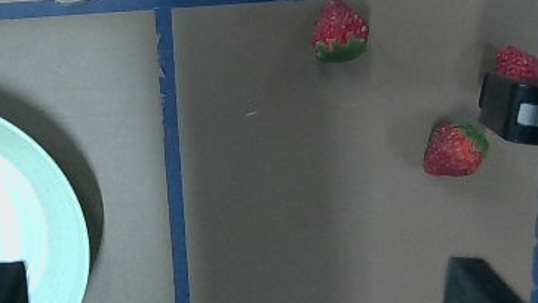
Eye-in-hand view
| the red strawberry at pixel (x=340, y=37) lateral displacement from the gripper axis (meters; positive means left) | -0.069 |
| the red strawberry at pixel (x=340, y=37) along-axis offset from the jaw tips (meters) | 0.240 |
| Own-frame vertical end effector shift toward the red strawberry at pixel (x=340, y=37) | up |
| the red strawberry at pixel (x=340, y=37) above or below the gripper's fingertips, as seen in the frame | above |
